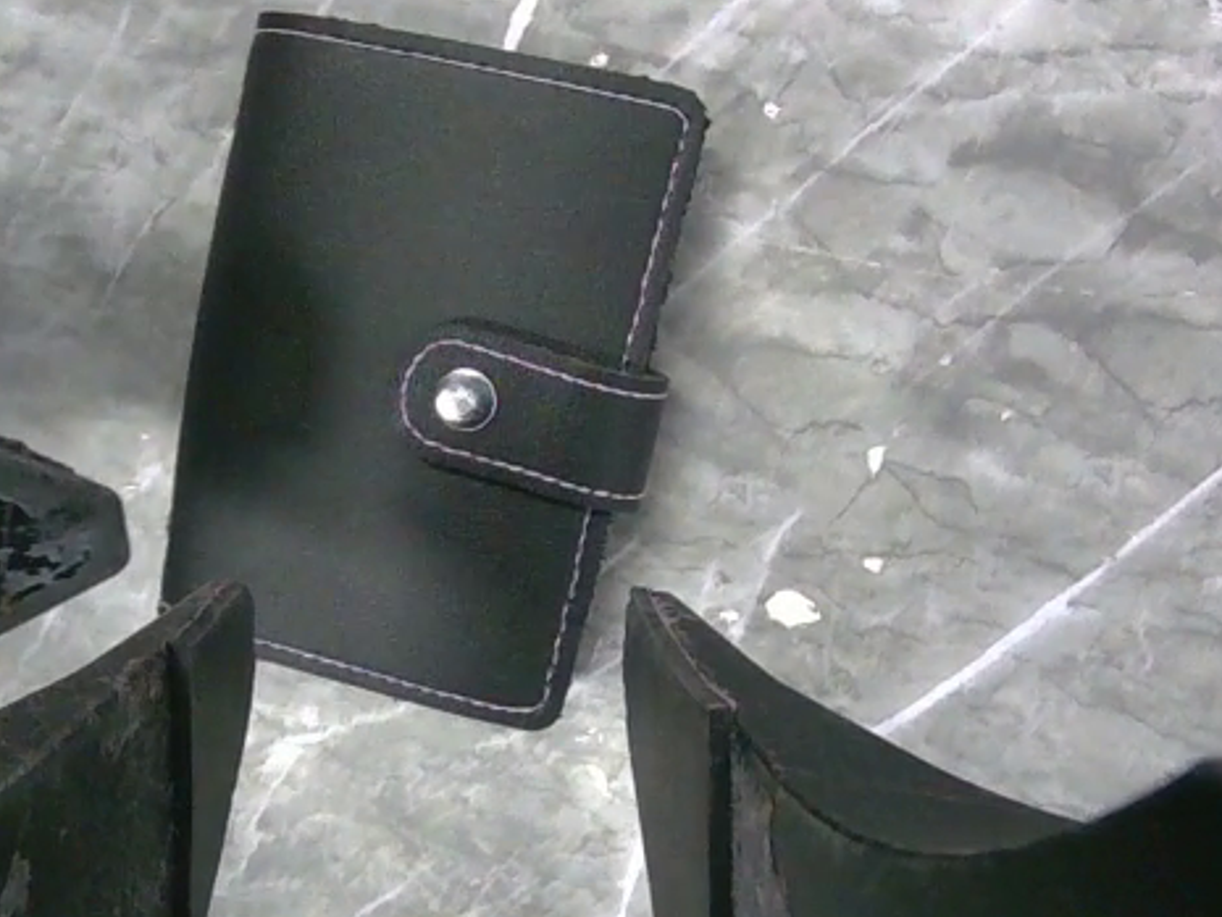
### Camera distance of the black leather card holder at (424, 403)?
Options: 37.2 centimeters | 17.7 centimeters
17.7 centimeters

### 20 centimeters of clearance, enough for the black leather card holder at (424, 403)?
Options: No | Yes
Yes

